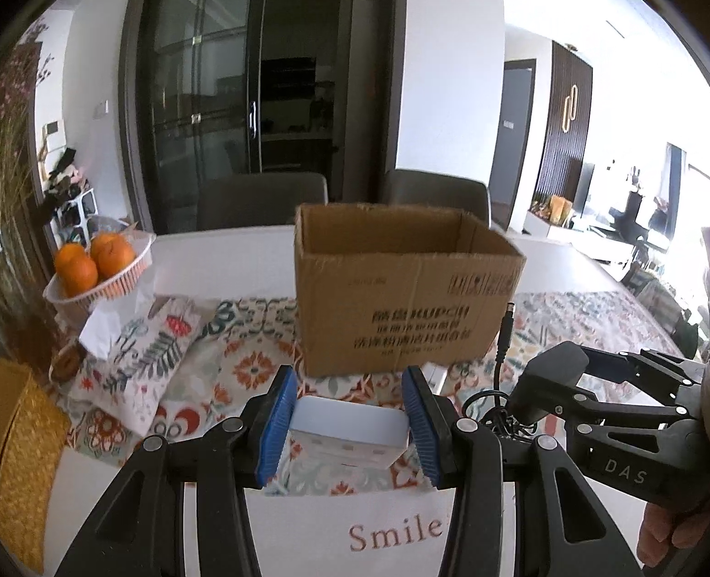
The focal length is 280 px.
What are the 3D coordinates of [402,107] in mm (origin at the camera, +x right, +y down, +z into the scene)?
(248, -930, 1209)

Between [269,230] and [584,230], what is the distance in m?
3.11

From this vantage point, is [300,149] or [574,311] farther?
[300,149]

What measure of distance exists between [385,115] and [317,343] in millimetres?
1417

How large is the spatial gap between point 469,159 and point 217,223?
1.38 meters

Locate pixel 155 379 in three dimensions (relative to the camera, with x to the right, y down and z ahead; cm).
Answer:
(-21.7, 9.6, 23.7)

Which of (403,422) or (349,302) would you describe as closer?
(403,422)

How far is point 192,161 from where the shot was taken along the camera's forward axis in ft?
4.29

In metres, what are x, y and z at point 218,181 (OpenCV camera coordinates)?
(-0.371, -0.297, 0.663)

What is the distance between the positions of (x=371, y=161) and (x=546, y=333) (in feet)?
4.81

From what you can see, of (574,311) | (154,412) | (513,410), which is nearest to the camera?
(513,410)

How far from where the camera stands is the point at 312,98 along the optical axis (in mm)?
2727

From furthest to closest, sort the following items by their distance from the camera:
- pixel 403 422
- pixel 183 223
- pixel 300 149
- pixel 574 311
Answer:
pixel 300 149 > pixel 183 223 > pixel 574 311 > pixel 403 422

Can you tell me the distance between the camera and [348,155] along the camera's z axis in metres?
1.55

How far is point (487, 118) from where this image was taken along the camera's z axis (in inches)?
49.51

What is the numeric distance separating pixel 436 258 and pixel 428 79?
1.42m

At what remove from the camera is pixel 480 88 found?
1.15m

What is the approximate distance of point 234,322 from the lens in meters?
0.37

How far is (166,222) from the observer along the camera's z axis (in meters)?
1.47

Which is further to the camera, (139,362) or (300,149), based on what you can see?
(300,149)

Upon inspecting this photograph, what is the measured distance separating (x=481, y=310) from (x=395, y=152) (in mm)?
1296

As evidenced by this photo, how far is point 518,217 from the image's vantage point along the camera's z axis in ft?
8.66

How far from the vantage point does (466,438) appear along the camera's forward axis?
0.07m
